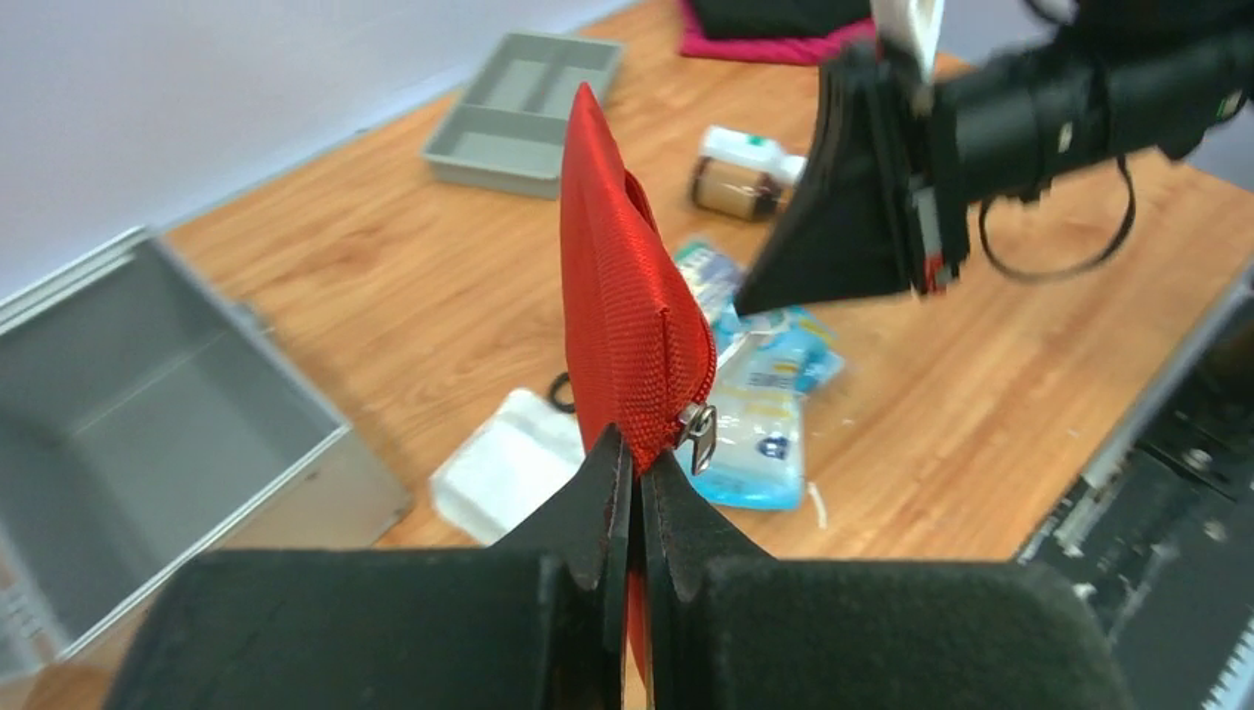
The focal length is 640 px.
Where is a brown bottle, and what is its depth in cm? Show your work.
Position in the image: (738, 191)
Endpoints: (729, 215), (742, 168)
Apparent size = sqrt((742 - 729)^2 + (215 - 168)^2) = 49 px
Real size ≈ 4.3 cm
Distance = focal length * real size / apparent size = 640 * 4.3 / 49 = 56.2 cm
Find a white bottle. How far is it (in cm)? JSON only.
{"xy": [750, 151], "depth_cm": 58.7}
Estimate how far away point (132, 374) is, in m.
0.49
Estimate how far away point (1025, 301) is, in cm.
53.6
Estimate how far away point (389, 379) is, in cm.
50.8
